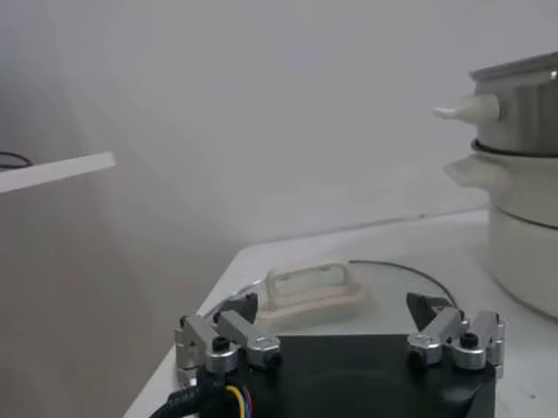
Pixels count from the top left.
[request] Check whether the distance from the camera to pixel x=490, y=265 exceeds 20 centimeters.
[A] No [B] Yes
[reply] B
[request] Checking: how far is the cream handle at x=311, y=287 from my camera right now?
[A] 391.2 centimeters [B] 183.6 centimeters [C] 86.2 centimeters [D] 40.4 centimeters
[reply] D
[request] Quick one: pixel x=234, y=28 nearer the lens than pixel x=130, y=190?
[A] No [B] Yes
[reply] B
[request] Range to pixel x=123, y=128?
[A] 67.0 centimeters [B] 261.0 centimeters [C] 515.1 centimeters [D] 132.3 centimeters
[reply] A
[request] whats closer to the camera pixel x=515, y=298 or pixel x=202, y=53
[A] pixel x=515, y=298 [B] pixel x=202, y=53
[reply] A
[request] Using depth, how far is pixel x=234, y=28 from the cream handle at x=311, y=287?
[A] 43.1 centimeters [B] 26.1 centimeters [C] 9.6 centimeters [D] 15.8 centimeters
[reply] A
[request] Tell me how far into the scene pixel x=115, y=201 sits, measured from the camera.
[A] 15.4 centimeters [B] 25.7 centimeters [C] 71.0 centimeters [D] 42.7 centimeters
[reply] C
